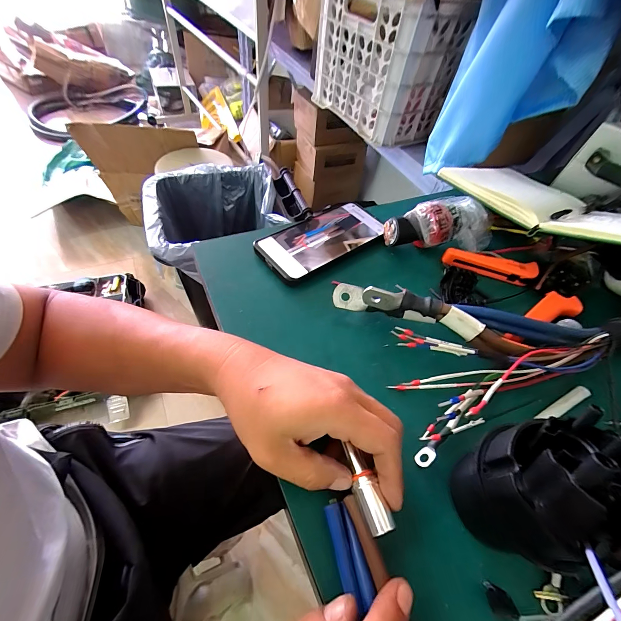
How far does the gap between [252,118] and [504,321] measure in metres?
1.73

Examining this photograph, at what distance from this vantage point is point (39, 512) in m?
0.27

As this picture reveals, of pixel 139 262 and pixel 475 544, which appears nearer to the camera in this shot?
pixel 475 544

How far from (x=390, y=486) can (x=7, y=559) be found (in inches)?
11.60

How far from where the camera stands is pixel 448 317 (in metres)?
0.27

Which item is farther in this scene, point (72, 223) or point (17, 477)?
point (72, 223)

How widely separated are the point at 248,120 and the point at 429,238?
5.364ft

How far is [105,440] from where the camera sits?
1.283 feet

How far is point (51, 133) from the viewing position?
1.79 meters

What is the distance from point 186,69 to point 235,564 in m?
2.88

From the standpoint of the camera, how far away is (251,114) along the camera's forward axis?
1560mm

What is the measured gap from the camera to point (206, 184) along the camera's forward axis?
37.07 inches

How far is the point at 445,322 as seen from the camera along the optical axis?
10.61 inches

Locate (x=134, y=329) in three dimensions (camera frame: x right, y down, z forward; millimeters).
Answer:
(-139, 15, 238)

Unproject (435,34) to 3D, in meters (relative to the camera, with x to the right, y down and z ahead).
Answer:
(0.248, -0.546, 0.595)

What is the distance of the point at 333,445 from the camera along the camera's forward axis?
22.2 centimetres

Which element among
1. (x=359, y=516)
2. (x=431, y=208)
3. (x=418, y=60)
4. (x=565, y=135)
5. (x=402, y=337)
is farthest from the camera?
(x=565, y=135)

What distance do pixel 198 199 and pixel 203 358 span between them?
37.03 inches

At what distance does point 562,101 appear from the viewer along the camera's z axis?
435mm

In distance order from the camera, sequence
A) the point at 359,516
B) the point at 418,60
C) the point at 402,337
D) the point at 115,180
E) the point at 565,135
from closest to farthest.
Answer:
the point at 359,516 < the point at 402,337 < the point at 418,60 < the point at 565,135 < the point at 115,180

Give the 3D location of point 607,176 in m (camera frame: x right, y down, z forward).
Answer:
(0.421, -0.190, 0.426)

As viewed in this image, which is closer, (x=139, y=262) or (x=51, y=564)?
(x=51, y=564)

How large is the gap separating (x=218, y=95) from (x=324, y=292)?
2356mm
